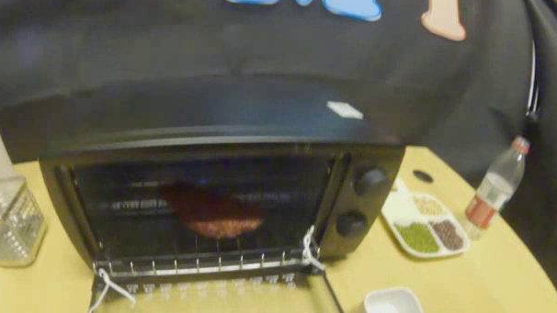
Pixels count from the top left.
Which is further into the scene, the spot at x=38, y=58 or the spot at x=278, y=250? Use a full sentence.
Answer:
Looking at the spot at x=38, y=58 and the spot at x=278, y=250, the one further back is the spot at x=38, y=58.
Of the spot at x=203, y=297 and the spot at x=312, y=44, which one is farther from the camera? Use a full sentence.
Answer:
Given the spot at x=312, y=44 and the spot at x=203, y=297, the farther one from the lens is the spot at x=312, y=44.
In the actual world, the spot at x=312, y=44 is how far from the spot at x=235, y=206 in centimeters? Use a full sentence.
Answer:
The spot at x=312, y=44 and the spot at x=235, y=206 sit about 42.1cm from each other.
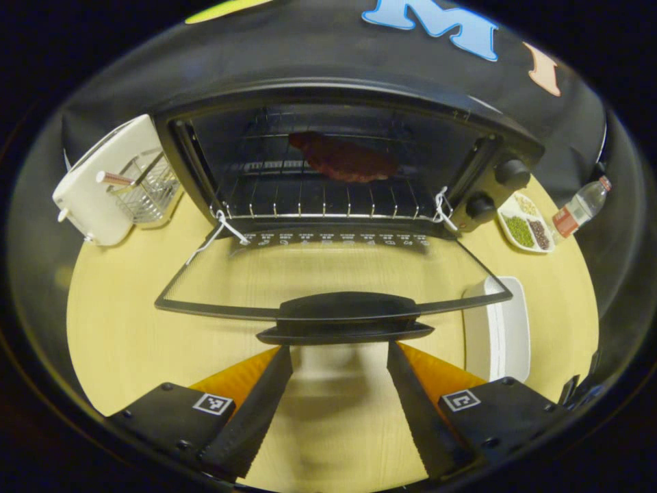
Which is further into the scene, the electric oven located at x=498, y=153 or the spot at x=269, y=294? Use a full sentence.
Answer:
Looking at the electric oven located at x=498, y=153 and the spot at x=269, y=294, the one further back is the spot at x=269, y=294.
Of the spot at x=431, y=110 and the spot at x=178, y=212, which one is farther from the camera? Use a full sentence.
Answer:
Given the spot at x=178, y=212 and the spot at x=431, y=110, the farther one from the lens is the spot at x=178, y=212.
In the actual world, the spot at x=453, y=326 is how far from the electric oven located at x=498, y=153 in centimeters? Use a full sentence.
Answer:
The spot at x=453, y=326 and the electric oven located at x=498, y=153 sit about 20.0cm from each other.
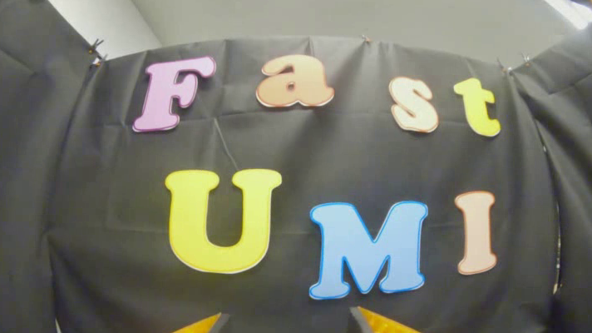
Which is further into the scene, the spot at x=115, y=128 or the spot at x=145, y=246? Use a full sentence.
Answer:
Looking at the spot at x=115, y=128 and the spot at x=145, y=246, the one further back is the spot at x=115, y=128.
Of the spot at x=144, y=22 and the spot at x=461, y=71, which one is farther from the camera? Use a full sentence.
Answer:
Given the spot at x=461, y=71 and the spot at x=144, y=22, the farther one from the lens is the spot at x=144, y=22.
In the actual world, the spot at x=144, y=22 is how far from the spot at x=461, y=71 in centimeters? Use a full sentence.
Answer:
The spot at x=144, y=22 and the spot at x=461, y=71 sit about 262.3cm from each other.
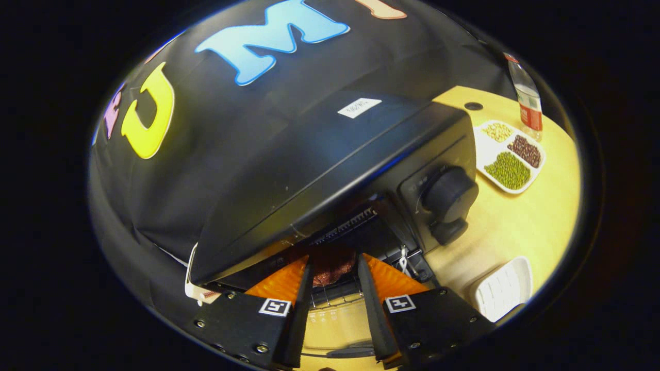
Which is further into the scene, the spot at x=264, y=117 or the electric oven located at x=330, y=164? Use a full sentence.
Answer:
Looking at the spot at x=264, y=117 and the electric oven located at x=330, y=164, the one further back is the spot at x=264, y=117.
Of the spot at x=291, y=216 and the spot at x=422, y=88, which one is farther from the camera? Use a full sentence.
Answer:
Given the spot at x=422, y=88 and the spot at x=291, y=216, the farther one from the lens is the spot at x=422, y=88.
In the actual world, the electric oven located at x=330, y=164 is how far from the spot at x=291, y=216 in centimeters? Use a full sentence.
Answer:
The electric oven located at x=330, y=164 and the spot at x=291, y=216 sit about 3.8cm from each other.
